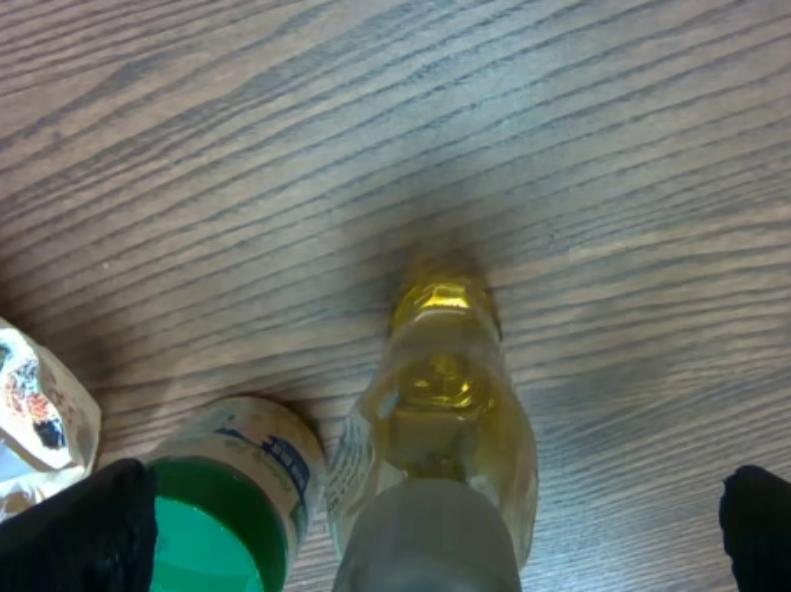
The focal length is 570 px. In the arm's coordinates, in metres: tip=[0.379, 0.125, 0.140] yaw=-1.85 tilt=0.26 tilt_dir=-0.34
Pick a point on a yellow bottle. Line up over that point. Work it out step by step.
Yellow bottle: at (440, 427)
Going straight down, the gripper lands at: (450, 492)
Error right in the picture ~ -0.003 m
Error up in the picture ~ 0.005 m
Picture right, in the arm's axes = (cos(yaw), sin(yaw)) = (cos(-1.85), sin(-1.85)) = (-0.276, -0.961)
Picture up, in the arm's axes = (-sin(yaw), cos(yaw)) = (0.961, -0.276)
Move = error right * picture right + error up * picture up = -0.003 * (-0.276, -0.961) + 0.005 * (0.961, -0.276) = (0.006, 0.002) m
Target = tip + move = (0.379, 0.125) + (0.006, 0.002) = (0.385, 0.127) m
Distance to move = sqrt(0.006**2 + 0.002**2) = 0.006 m
Lined up before moving (within 0.02 m)? 0.006 < 0.02, so yes
